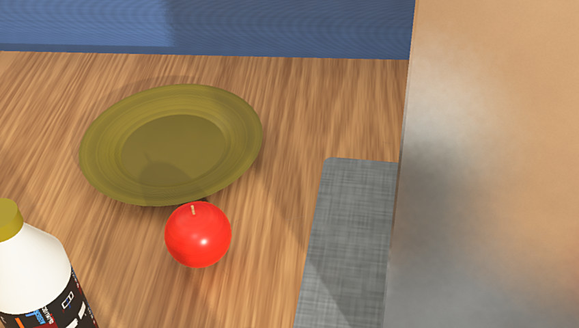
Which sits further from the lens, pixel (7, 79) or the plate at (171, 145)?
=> pixel (7, 79)
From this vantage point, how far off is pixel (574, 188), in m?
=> 0.327 m
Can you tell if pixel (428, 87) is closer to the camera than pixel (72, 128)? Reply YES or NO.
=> YES
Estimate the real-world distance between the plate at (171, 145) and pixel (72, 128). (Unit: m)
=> 0.133 m
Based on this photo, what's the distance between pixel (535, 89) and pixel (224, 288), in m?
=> 0.383 m
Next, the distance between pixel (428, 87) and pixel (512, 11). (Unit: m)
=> 0.061 m
